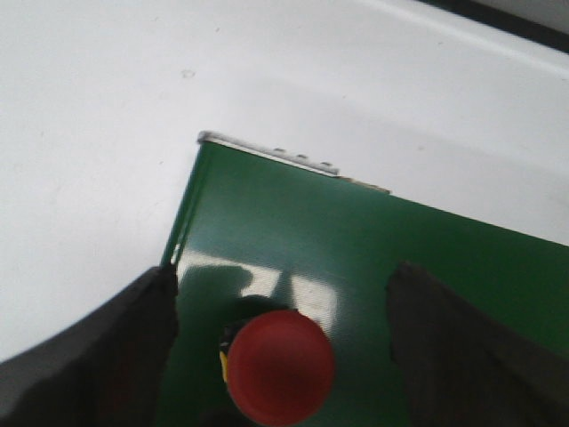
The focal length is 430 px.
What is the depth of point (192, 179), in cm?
23.1
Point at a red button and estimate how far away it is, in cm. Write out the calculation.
Pixel: (281, 356)
Edge pixels: (228, 368), (333, 368)
Apparent size = 333 - 228 = 105 px
True size ≈ 3.6 cm
Distance = focal length × true size / apparent size = 430 × 3.6 / 105 = 14.7 cm
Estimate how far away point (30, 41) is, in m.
0.293
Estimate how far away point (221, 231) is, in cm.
22.5
